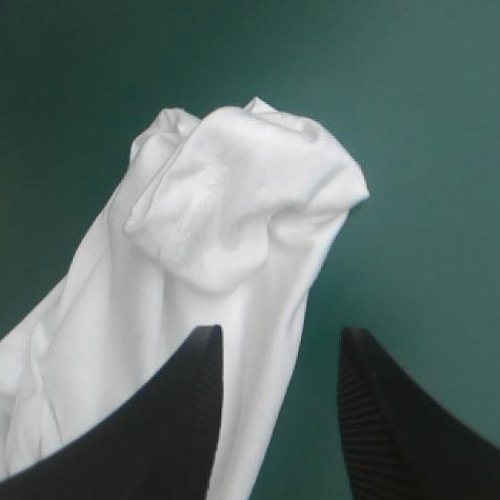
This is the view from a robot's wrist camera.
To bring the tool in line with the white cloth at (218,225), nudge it left.
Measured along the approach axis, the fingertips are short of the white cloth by 10.2 cm.
